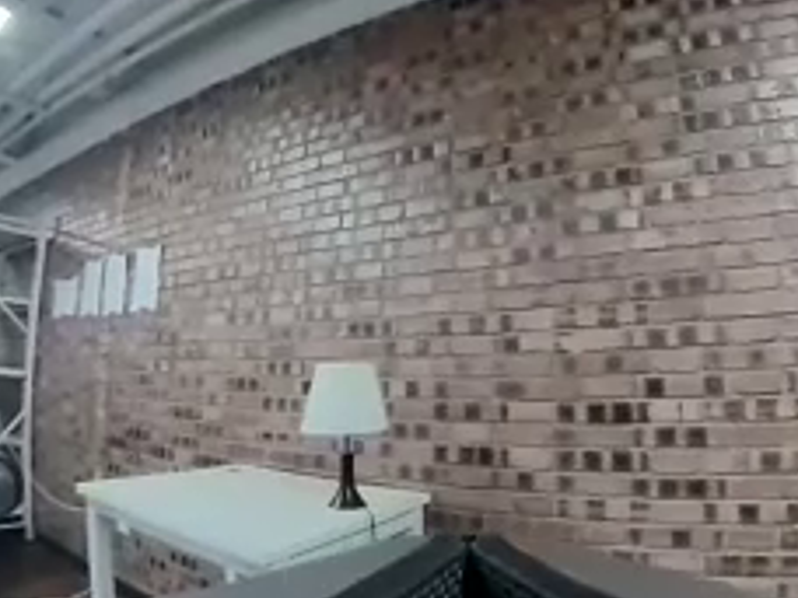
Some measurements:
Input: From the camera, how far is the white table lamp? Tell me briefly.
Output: 1214 mm or so.
